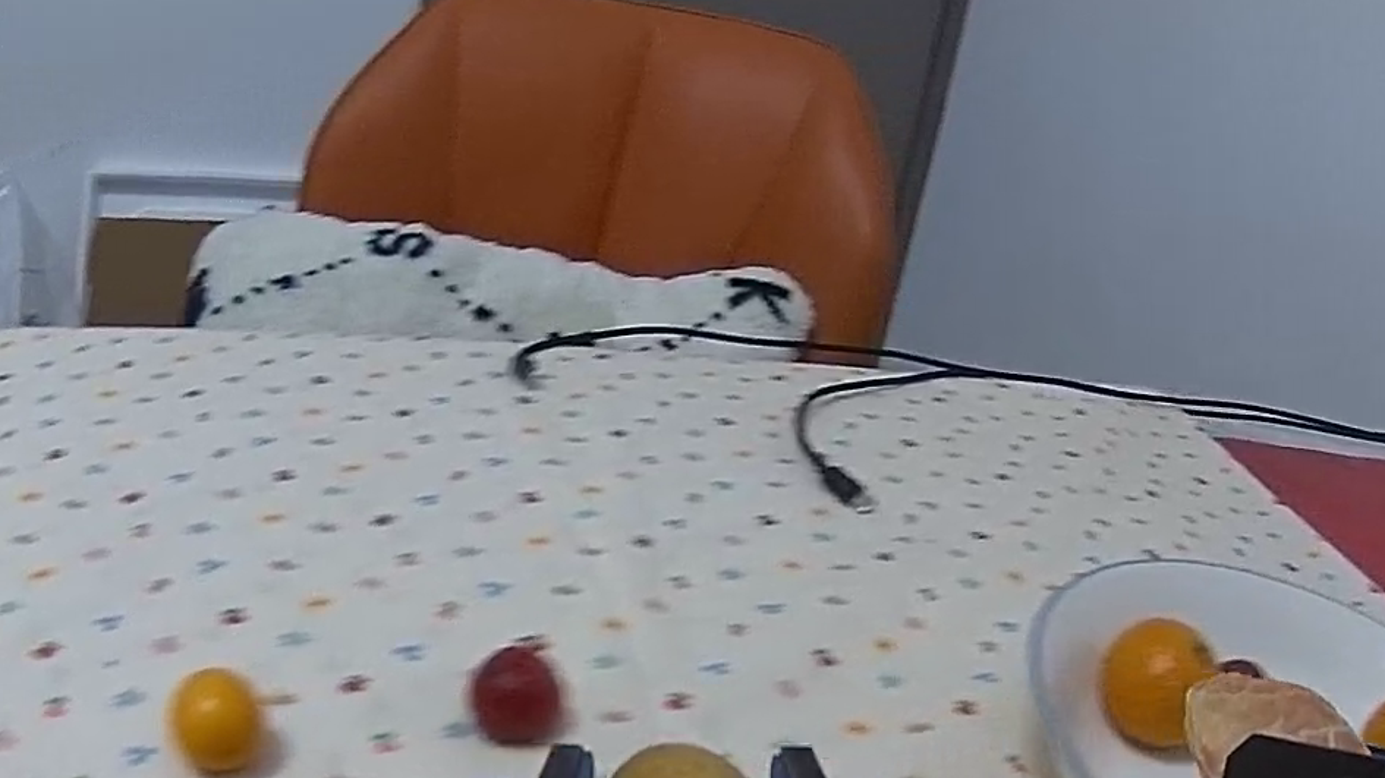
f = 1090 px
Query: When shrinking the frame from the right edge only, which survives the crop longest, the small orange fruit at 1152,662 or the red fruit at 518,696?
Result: The red fruit
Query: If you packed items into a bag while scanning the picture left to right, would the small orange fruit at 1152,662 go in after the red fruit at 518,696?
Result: Yes
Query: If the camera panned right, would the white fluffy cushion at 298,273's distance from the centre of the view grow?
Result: Yes
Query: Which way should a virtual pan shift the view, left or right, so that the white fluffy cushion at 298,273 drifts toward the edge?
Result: Right
